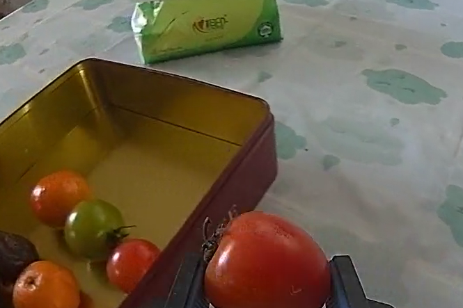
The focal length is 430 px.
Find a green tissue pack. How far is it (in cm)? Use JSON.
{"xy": [199, 3], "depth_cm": 36.7}
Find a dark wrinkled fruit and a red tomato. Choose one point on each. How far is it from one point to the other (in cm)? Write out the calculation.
Dark wrinkled fruit: at (5, 254), depth ≈ 20.8 cm
Red tomato: at (264, 272), depth ≈ 10.4 cm
Gap in the image plane ≈ 15.0 cm
Depth gap = 20.8 - 10.4 = 10.4 cm
Total distance = √(gap in the image plane² + depth gap²) = √(15.0² + 10.4²) = 18.3 cm
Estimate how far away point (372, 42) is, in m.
0.40
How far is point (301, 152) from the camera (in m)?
0.29
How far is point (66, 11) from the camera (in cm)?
53.0
